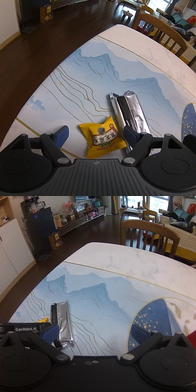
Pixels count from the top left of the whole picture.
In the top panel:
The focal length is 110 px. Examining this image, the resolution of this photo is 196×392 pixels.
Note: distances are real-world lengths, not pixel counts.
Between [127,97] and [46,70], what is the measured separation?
110.2 cm

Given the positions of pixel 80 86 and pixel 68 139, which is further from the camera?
pixel 80 86

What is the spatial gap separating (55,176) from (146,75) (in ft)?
0.904

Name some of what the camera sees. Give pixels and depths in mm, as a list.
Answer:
- silver foil bar [130, 114]: 173 mm
- worktop [127, 72]: 249 mm
- yellow snack packet [103, 139]: 145 mm

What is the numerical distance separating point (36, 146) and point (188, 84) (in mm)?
459

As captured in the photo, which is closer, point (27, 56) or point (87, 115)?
point (87, 115)

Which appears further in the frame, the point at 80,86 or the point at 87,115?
the point at 80,86

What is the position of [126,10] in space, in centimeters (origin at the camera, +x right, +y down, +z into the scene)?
(89.7, -277.1, 270.8)

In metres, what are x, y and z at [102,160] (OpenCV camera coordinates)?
(0.002, 0.037, 0.060)

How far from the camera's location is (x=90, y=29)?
1645mm

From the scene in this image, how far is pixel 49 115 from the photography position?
0.165m

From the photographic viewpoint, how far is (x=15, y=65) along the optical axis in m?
1.012

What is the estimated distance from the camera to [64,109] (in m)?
0.176

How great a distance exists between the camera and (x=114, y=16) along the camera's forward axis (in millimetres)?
2258

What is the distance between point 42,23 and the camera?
1.494m

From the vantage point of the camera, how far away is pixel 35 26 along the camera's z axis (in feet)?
4.572

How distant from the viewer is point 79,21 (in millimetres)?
1717

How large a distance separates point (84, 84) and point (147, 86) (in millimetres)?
145
